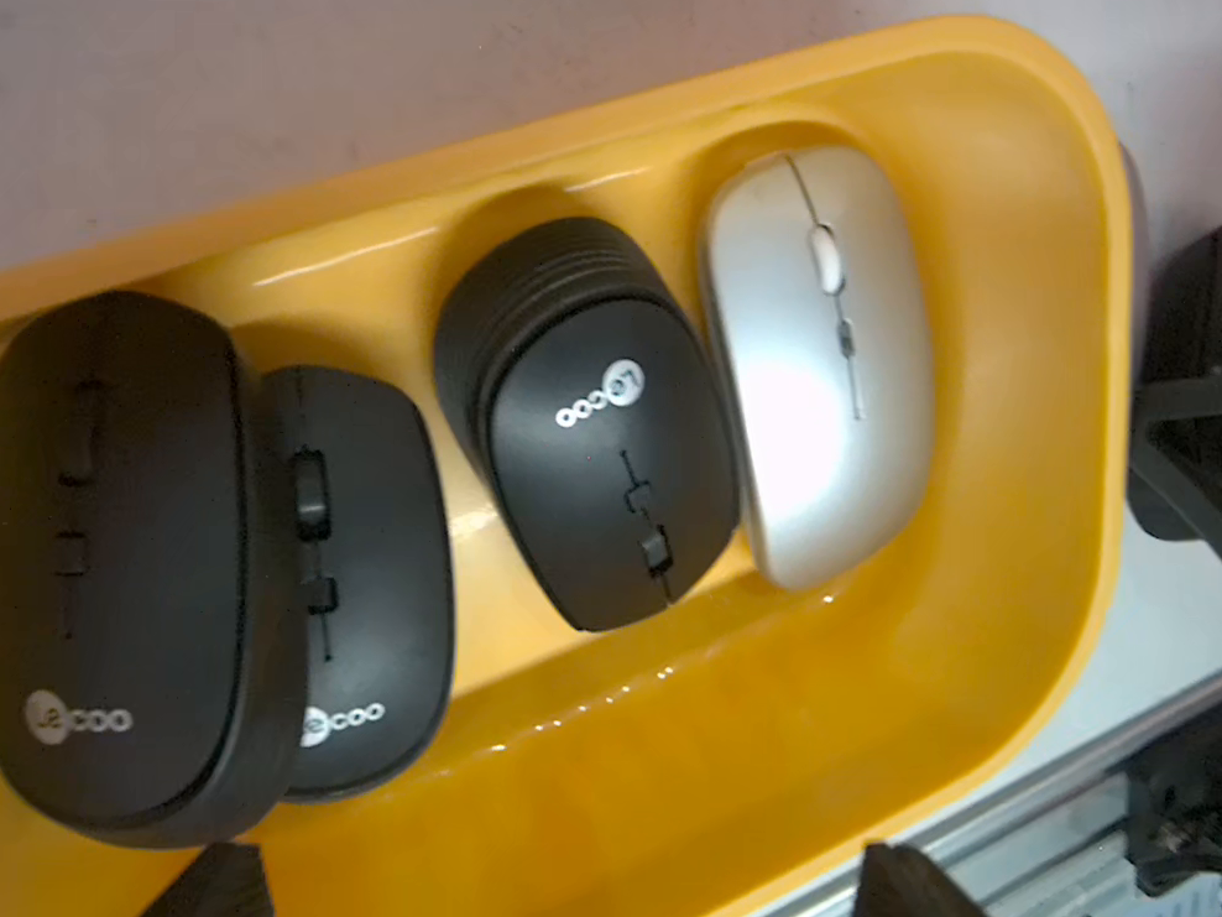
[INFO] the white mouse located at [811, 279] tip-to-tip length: 10.4 centimeters
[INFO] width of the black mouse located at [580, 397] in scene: 5.5 centimeters
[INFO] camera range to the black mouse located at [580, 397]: 17.4 centimeters
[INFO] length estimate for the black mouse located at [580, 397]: 9.2 centimeters
